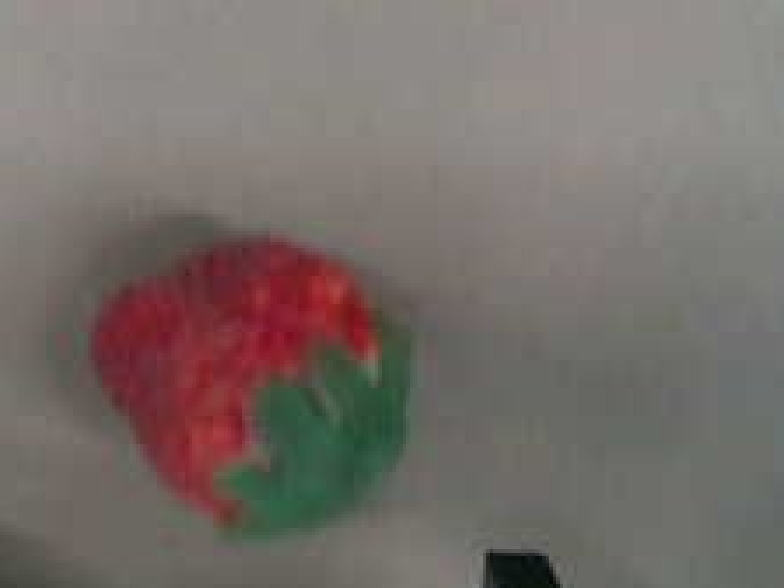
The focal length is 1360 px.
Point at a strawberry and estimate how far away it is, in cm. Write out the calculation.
Position in the image: (257, 379)
Endpoints: (189, 260), (346, 508)
Size in pixels = √((346 - 189)² + (508 - 260)²) = 294 px
Physical size ≈ 3.3 cm
Depth = focal length × physical size / size in pixels = 1360 × 3.3 / 294 = 15.3 cm
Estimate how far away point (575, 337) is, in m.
0.173
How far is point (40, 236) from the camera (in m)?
0.171
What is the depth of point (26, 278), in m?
0.171
